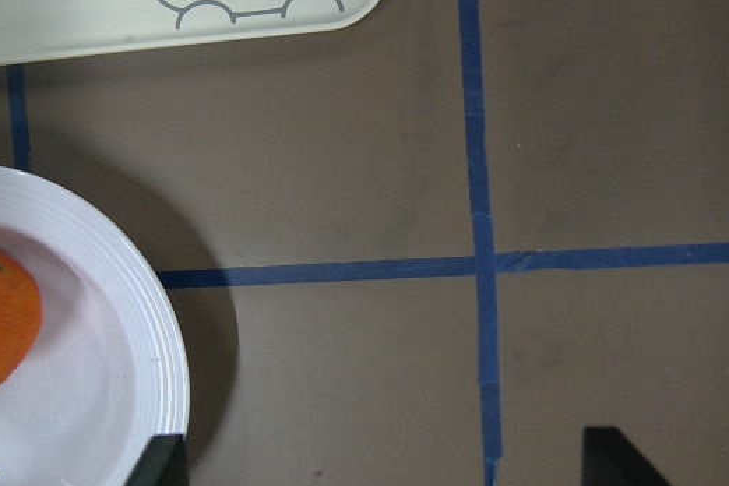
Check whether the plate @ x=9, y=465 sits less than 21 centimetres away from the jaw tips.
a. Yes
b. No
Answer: b. No
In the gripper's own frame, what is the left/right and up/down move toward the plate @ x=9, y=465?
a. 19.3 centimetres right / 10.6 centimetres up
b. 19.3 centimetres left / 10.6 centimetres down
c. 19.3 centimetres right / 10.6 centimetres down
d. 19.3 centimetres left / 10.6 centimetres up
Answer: b. 19.3 centimetres left / 10.6 centimetres down
